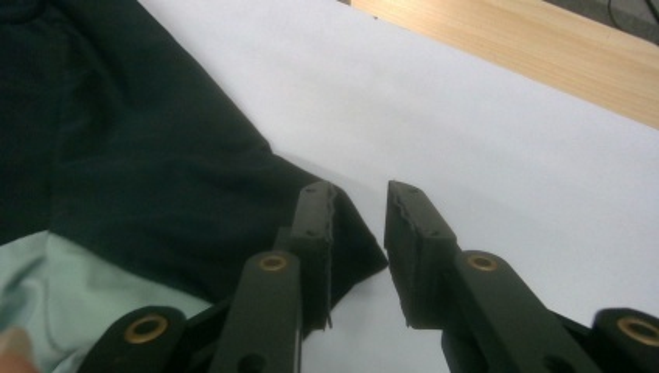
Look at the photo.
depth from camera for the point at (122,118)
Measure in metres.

0.171 m.

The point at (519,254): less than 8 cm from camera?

No.

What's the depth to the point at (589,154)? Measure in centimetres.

19.1 cm.

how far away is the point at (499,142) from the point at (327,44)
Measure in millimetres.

115 mm.

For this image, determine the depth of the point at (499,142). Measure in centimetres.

18.9 cm.

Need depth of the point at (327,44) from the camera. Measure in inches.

8.0 in.

